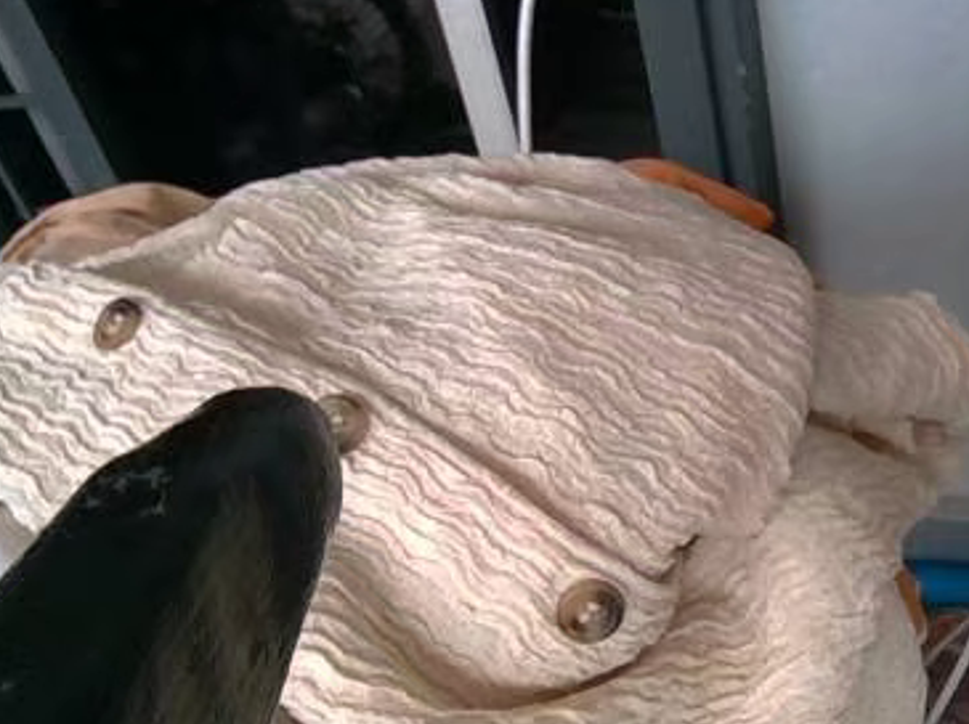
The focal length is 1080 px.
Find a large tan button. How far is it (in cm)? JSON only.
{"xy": [593, 608], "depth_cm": 19.6}
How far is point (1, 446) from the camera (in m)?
0.210
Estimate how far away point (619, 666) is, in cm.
20.0
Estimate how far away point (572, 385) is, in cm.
21.0
